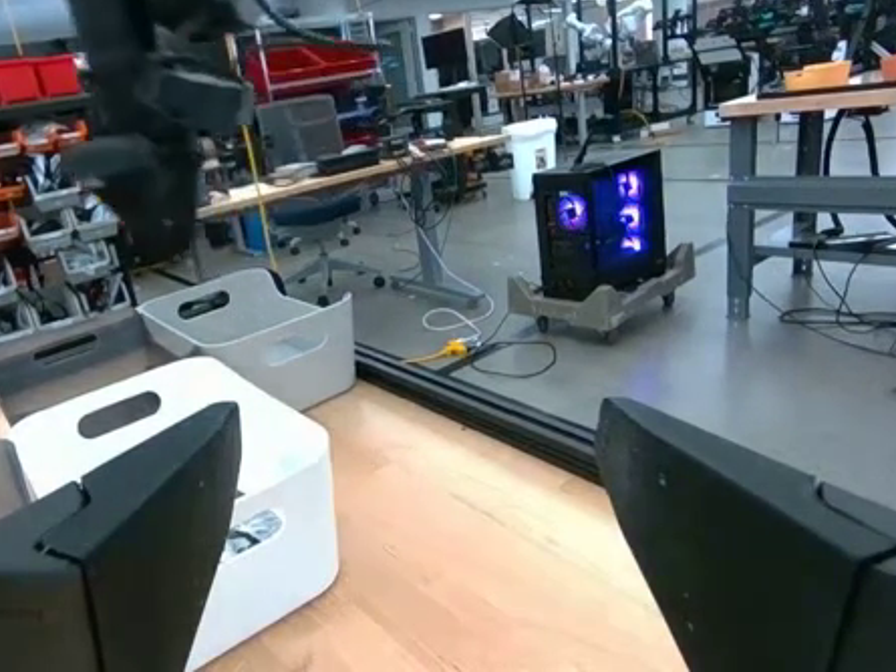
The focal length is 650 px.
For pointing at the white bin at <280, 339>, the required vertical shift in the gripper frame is down.
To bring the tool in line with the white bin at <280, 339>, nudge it left.
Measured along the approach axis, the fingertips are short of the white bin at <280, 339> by 38.1 centimeters.
